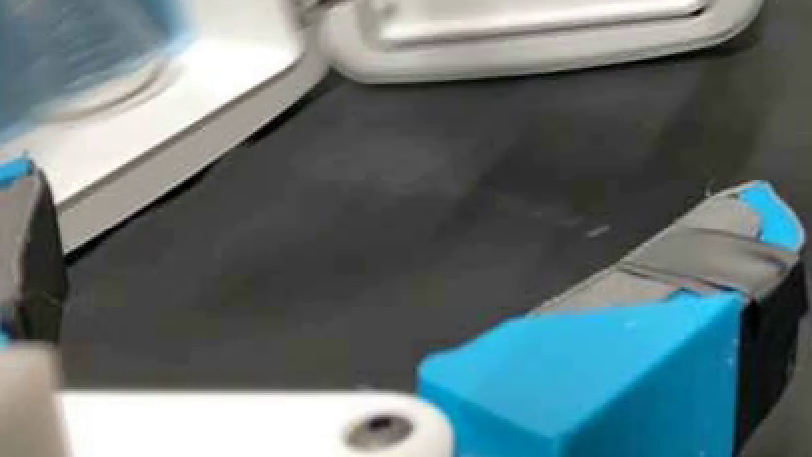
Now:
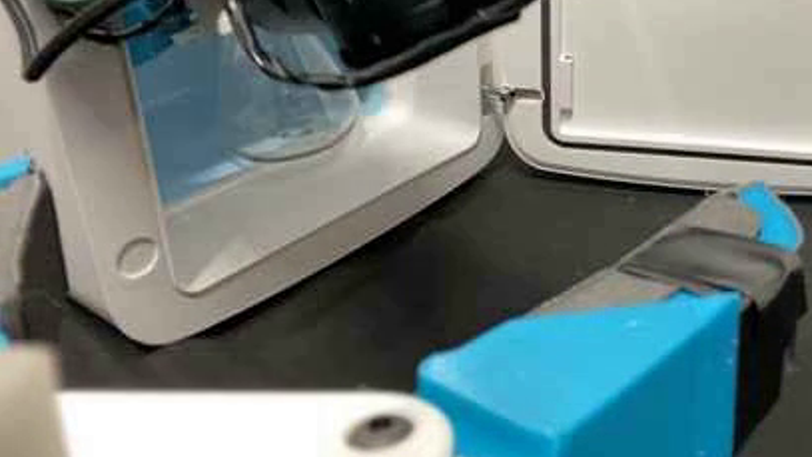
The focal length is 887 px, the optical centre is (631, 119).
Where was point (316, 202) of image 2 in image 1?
[113, 148]
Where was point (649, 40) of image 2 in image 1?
out of view
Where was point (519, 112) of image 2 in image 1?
[333, 21]
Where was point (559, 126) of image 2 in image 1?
[379, 29]
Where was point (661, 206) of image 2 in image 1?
[507, 93]
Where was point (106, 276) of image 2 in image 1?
out of view
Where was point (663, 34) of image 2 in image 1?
out of view
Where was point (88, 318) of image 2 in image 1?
out of view
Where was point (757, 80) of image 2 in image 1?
out of view
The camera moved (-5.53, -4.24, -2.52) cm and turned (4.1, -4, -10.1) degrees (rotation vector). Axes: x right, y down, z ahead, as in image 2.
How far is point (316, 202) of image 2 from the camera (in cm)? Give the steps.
Match in image 1: (113, 148)
Lens distortion: too large to triangulate
Estimated depth ≈ 50.1 cm
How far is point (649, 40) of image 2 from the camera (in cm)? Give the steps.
Match in image 1: out of view, so can't triangulate
Estimated depth ≈ 54.5 cm
